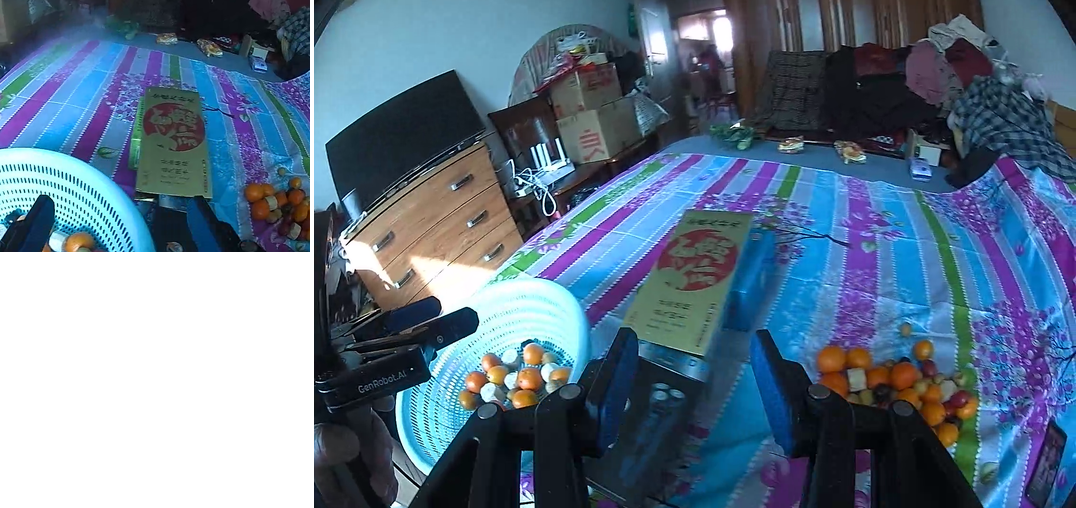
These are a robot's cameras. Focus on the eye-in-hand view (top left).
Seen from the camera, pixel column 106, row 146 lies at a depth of 0.50m.
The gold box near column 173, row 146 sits 0.38m from the camera.
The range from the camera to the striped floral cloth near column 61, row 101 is 0.60m.
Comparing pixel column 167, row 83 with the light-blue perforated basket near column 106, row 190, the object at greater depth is pixel column 167, row 83.
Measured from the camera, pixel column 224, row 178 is 0.49m away.
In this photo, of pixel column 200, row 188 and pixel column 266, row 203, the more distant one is pixel column 266, row 203.
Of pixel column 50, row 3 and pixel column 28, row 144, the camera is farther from pixel column 50, row 3.
